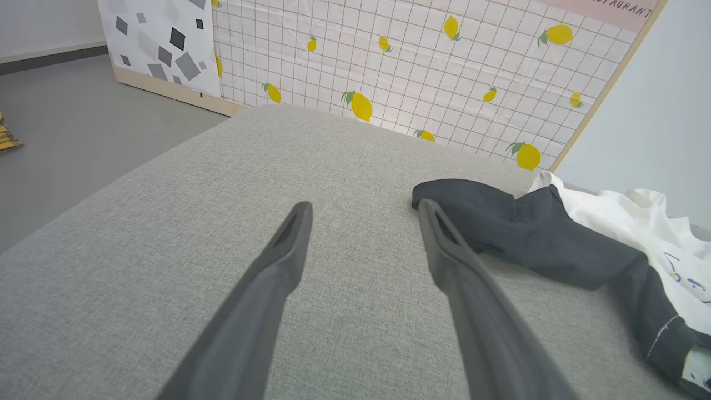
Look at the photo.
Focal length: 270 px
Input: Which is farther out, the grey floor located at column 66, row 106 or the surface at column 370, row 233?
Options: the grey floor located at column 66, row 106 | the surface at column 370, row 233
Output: the grey floor located at column 66, row 106
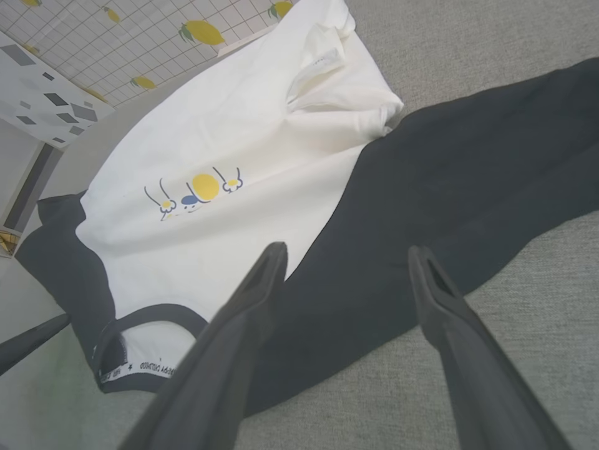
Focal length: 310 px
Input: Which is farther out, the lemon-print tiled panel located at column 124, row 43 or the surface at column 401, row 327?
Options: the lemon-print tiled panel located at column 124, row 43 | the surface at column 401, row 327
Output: the lemon-print tiled panel located at column 124, row 43
